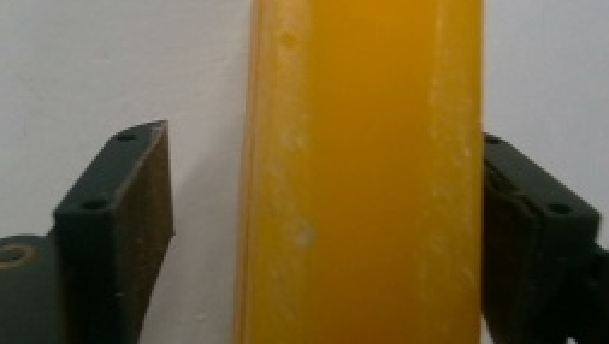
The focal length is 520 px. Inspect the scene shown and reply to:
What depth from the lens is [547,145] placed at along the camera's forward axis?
144mm

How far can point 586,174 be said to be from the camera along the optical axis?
0.144 m

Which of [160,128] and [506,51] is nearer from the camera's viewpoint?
[160,128]

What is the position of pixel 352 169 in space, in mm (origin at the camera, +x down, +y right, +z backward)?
(0, 6, -63)

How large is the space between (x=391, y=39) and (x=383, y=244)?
0.027 meters

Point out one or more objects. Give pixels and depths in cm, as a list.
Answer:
- yellow soap bar (362,176): 6.3 cm

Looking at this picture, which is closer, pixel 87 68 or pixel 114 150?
pixel 114 150

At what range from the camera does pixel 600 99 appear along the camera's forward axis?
0.147 m

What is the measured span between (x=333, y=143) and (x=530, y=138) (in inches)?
3.86

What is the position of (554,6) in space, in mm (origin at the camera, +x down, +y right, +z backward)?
(-46, 69, -148)

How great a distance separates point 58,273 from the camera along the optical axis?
6.9 cm

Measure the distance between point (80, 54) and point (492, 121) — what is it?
4.26 inches

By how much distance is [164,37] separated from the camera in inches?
5.19

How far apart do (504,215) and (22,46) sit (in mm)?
117

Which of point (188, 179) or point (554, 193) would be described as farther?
point (188, 179)

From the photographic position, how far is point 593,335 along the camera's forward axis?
0.243 ft

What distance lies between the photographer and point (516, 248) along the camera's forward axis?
0.259 ft

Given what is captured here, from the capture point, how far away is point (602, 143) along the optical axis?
14.6 cm
